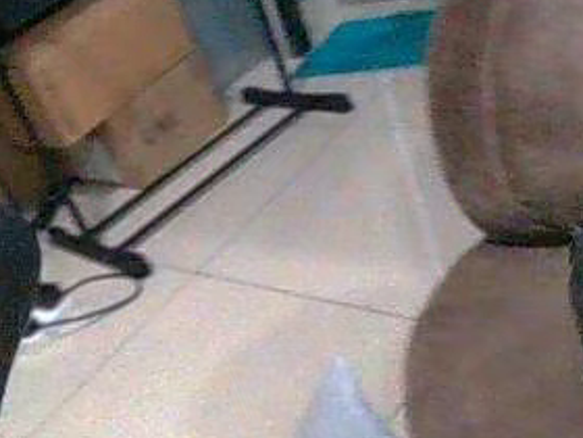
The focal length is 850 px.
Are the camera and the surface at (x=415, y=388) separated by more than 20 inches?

Yes.

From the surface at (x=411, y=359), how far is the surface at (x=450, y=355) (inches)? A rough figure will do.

2 inches.

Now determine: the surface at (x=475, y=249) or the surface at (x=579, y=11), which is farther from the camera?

The surface at (x=475, y=249).

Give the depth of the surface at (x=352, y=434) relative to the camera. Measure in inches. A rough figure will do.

27 inches.

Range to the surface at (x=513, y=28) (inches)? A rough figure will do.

28 inches.

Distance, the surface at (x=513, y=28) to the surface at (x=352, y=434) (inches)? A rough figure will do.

14 inches.

